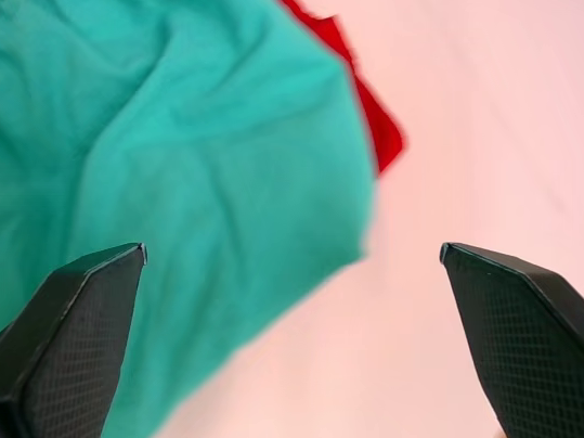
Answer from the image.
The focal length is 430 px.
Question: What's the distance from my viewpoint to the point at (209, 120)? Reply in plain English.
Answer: The scene depth at the point at (209, 120) is 18.0 cm.

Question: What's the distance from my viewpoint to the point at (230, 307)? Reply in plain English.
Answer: The picture puts the point at (230, 307) at a depth of 16.6 cm.

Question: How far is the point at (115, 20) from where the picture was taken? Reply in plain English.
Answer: The point at (115, 20) appears at a camera distance of 16.9 cm.

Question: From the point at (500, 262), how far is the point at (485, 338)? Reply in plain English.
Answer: In the real scene, the point at (500, 262) and the point at (485, 338) are separated by 1.6 cm, point to point.

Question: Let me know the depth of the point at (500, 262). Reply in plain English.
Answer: The estimated depth of the point at (500, 262) from the camera is 8.2 cm.

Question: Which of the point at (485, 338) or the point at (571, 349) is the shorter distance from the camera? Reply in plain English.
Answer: Of the point at (485, 338) and the point at (571, 349), the one in front from the camera's view is the point at (571, 349).

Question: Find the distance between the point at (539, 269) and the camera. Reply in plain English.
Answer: The point at (539, 269) sits 7.6 cm from the camera.

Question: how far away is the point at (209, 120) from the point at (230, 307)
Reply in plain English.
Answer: Measured point to point, the point at (230, 307) and the point at (209, 120) are 7.8 cm apart.

